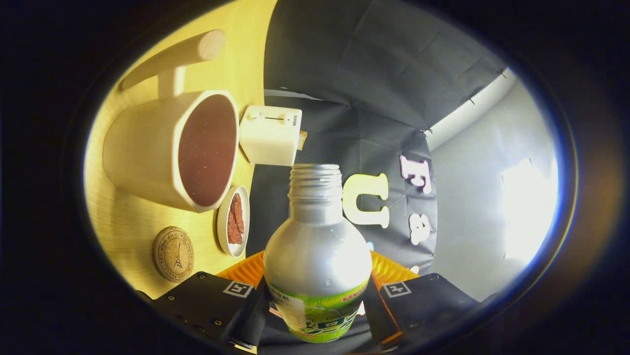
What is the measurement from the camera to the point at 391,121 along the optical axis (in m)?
1.132

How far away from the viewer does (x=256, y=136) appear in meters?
0.344

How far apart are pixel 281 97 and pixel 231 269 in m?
1.053

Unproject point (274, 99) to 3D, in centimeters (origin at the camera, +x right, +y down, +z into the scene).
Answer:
(-27.4, -59.4, 84.2)

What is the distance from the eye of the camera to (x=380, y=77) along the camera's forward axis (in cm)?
76.1

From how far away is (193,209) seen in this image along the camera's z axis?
2.15 inches

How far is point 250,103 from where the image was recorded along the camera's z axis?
1.276 feet

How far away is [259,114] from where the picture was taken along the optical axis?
1.146 feet

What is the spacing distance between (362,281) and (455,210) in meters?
2.436

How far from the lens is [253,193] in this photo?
2.164ft

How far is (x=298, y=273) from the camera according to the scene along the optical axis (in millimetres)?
67

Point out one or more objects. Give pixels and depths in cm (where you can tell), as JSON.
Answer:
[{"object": "round cork coaster", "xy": [173, 254]}, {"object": "silver bottle", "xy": [317, 251], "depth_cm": 7.1}, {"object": "black booth cloth", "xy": [354, 74], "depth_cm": 74.4}, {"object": "small white plate", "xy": [234, 221], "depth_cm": 30.3}, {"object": "pale wall", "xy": [482, 197]}, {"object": "cream cup", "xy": [168, 148]}]

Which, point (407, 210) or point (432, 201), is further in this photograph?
point (432, 201)

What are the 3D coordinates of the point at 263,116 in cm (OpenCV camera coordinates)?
(-14.0, -19.3, 35.4)

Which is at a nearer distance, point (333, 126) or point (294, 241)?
point (294, 241)

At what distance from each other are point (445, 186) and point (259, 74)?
2578mm

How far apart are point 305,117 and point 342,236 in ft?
3.033

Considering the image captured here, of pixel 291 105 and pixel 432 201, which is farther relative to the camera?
pixel 432 201
